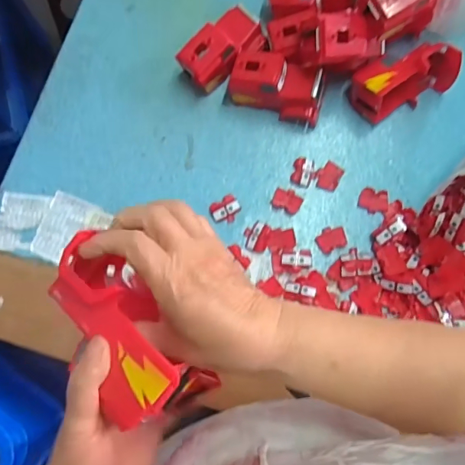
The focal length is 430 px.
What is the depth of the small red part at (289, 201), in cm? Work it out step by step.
Edge pixels: (273, 194), (300, 207)
Actual size ≈ 4.0 cm
Apparent size = √((300 - 273)² + (207 - 194)²) = 30 px
Depth = focal length · actual size / apparent size = 430 · 4.0 / 30 = 57.3 cm
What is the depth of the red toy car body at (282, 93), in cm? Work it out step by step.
Edge pixels: (231, 71), (321, 102)
Actual size ≈ 12.6 cm
Apparent size = √((321 - 231)² + (102 - 71)²) = 95 px
Depth = focal length · actual size / apparent size = 430 · 12.6 / 95 = 57.0 cm
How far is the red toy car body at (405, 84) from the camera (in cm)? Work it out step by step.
Edge pixels: (350, 103), (462, 54)
Actual size ≈ 16.3 cm
Apparent size = √((462 - 350)² + (103 - 54)²) = 122 px
Depth = focal length · actual size / apparent size = 430 · 16.3 / 122 = 57.5 cm
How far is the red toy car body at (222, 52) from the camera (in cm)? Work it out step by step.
Edge pixels: (190, 78), (259, 22)
Actual size ≈ 12.0 cm
Apparent size = √((259 - 190)² + (78 - 22)²) = 89 px
Depth = focal length · actual size / apparent size = 430 · 12.0 / 89 = 58.0 cm
